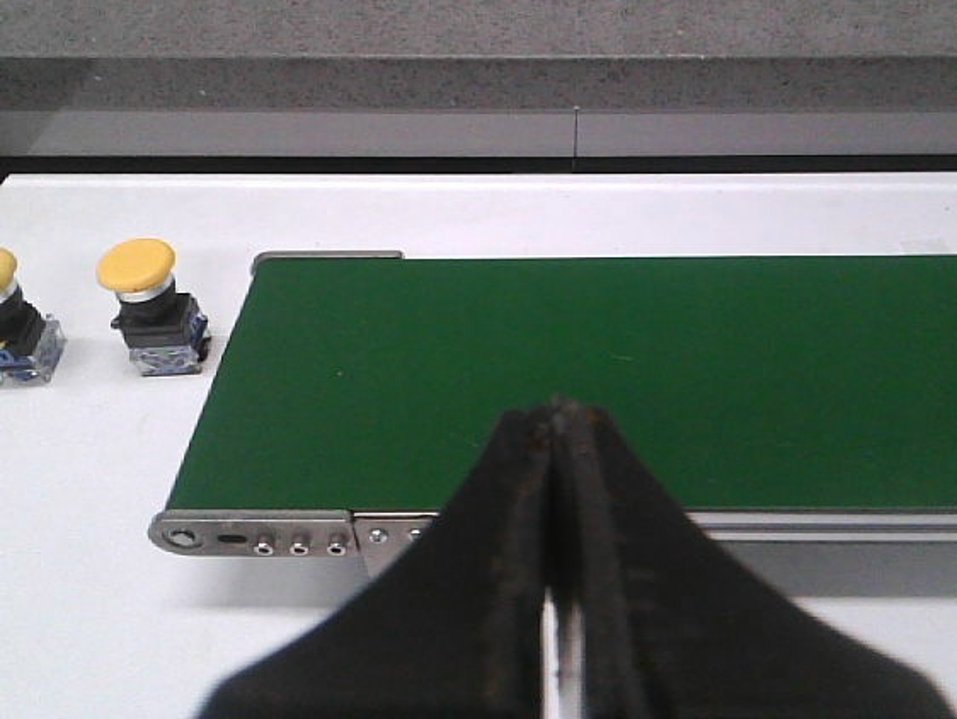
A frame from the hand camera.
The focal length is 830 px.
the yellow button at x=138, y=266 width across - 1.5 inches.
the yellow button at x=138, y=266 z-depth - 16.9 inches.
